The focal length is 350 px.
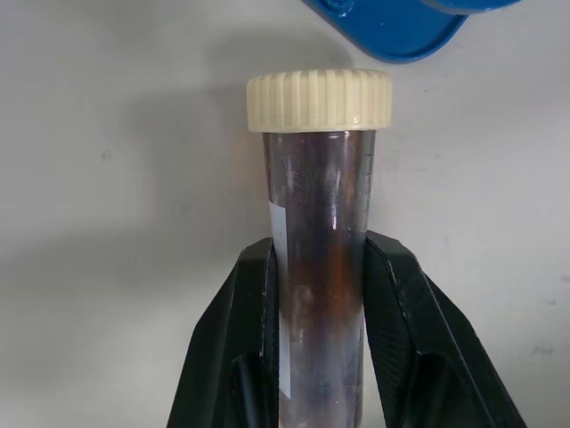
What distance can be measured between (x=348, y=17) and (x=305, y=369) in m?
0.092

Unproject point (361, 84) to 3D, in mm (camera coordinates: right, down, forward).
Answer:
(15, -27, 72)

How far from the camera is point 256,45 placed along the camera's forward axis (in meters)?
0.095

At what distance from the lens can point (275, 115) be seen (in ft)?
0.246

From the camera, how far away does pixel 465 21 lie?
0.094 meters

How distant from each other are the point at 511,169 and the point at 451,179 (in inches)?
0.71

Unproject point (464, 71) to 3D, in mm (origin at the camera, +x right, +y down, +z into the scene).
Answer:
(50, -40, 97)

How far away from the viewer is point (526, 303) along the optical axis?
0.119 m

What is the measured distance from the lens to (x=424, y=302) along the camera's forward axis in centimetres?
6.6

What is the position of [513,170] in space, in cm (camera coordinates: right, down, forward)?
(6.9, -1.3, 10.5)

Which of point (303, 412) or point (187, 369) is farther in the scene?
point (303, 412)

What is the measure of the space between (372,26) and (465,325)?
7.6cm

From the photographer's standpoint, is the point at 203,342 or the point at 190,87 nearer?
the point at 203,342

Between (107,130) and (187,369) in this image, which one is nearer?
(187,369)

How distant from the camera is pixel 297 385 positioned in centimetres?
9.4

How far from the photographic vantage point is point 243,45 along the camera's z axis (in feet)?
0.311

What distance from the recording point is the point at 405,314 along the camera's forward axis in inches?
2.53

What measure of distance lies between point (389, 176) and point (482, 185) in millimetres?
29

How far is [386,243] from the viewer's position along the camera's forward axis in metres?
0.084

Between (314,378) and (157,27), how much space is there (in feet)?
0.334
